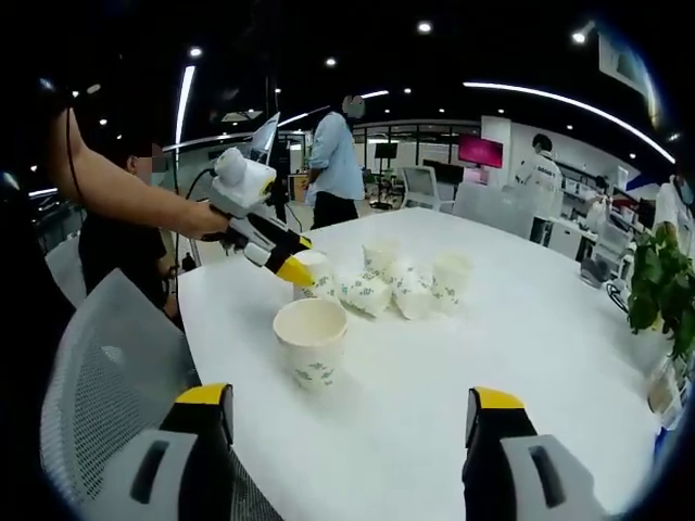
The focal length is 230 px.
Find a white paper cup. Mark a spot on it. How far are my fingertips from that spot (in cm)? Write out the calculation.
Where the fingertips would meet: pixel (367, 371), depth ≈ 12.8 cm
White paper cup: pixel (310, 328), depth ≈ 24.1 cm
Ahead = object depth − fingertip depth = 24.1 − 12.8 = 11.3 cm
Right of the fingertips ≈ -5.2 cm
Down from the fingertips ≈ -0.1 cm
Straight-line distance = √(ahead² + right² + down²) = √(11.3² + (-5.2)² + (-0.1)²) = 12.4 cm
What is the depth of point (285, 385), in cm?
24.8
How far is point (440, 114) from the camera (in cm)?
414.0
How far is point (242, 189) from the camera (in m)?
0.239
